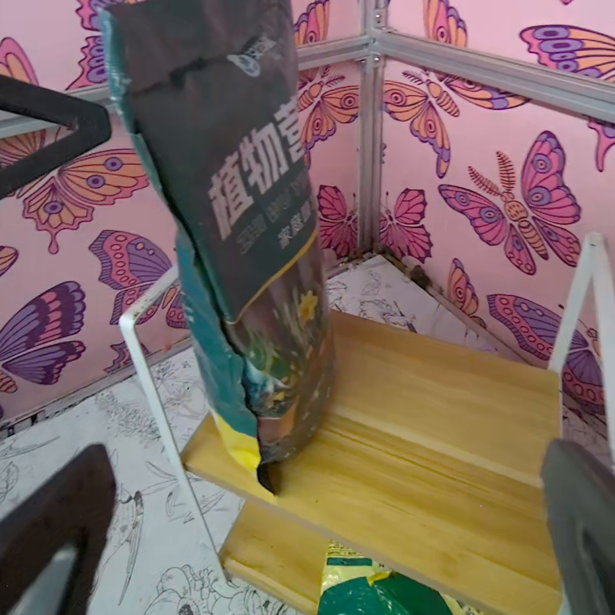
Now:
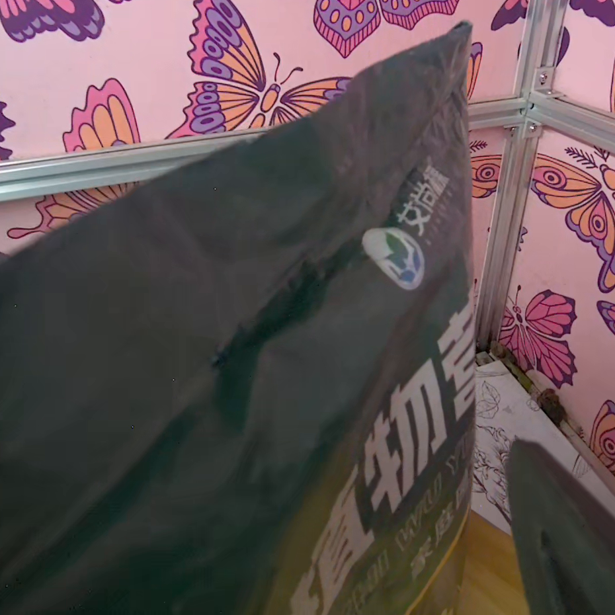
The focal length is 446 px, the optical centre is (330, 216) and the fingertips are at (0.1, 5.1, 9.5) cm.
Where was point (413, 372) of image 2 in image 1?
[263, 126]
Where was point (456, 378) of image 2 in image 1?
[288, 138]
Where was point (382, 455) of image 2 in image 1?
[251, 160]
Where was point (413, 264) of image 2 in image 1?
[253, 67]
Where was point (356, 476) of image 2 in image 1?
[236, 159]
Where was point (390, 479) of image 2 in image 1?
[257, 175]
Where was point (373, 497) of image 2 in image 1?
[249, 179]
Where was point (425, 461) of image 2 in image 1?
[277, 176]
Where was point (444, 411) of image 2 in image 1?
[284, 154]
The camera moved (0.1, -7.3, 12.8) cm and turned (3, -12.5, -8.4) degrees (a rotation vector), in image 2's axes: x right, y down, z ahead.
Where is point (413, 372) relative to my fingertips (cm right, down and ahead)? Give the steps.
Match in image 1: (263, 126)
Lens distortion: small, but non-square pixels can throw off triangulation
Depth ~ 11.9 cm
Right of the camera ~ 2.2 cm
Down from the camera ~ 3.9 cm
From the fingertips = (right, down, depth) - fingertips = (2.2, 3.9, 11.9) - (0.1, 5.1, 9.5) = (2.1, -1.2, 2.4) cm
Between the fingers? no
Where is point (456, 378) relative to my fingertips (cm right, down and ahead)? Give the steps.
Match in image 1: (288, 138)
Lens distortion: small, but non-square pixels can throw off triangulation
Depth ~ 13.3 cm
Right of the camera ~ 3.8 cm
Down from the camera ~ 4.5 cm
From the fingertips = (right, down, depth) - fingertips = (3.8, 4.5, 13.3) - (0.1, 5.1, 9.5) = (3.7, -0.6, 3.8) cm
Between the fingers? no
